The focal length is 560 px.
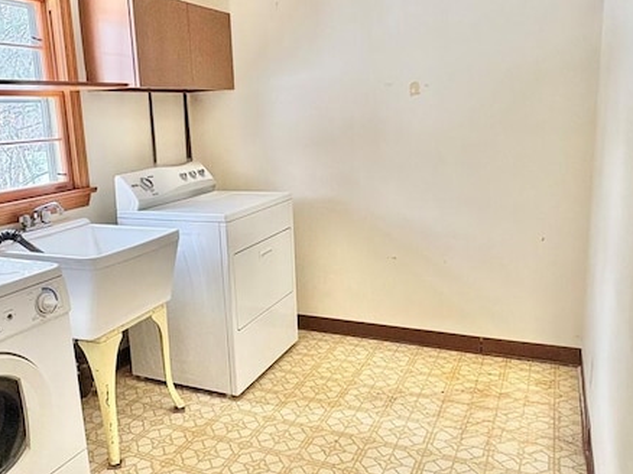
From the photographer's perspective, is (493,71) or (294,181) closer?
(493,71)

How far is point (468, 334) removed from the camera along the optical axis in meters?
3.13

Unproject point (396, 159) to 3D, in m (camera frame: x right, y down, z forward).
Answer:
(0.43, -0.42, 3.06)

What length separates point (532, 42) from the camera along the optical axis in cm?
268

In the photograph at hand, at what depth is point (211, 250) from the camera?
253 cm

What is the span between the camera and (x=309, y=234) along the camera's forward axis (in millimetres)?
3359

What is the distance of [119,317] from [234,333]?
0.66m

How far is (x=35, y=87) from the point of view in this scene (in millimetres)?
2006

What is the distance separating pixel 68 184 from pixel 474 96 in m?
2.06

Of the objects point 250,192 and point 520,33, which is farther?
point 250,192

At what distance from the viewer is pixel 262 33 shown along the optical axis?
3185mm

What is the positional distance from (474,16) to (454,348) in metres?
1.75

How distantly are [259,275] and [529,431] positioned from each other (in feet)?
4.48

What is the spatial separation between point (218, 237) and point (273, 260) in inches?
18.9

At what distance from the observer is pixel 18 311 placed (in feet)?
5.09

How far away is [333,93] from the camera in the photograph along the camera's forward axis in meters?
3.11

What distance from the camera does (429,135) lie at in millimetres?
2959

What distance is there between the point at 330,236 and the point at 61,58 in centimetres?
172

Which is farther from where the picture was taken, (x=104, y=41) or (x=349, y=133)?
(x=349, y=133)

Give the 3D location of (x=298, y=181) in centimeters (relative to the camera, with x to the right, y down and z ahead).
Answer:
(-11, -33, 331)

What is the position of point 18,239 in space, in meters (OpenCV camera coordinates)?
(-1.21, 0.01, 2.15)
